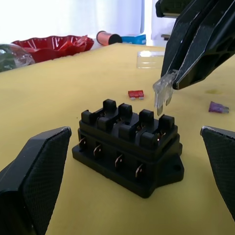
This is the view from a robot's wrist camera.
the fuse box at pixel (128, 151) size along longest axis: 3 in
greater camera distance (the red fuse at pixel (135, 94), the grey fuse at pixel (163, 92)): The red fuse
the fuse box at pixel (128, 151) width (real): 2 in
